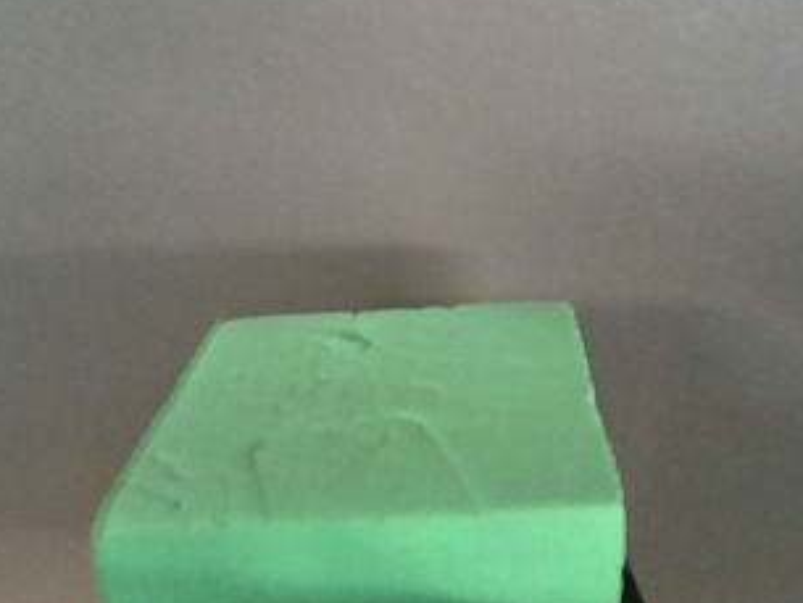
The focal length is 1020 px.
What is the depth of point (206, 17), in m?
0.202
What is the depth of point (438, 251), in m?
0.213
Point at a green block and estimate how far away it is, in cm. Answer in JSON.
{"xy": [362, 520], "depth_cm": 11.2}
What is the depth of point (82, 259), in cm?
21.4
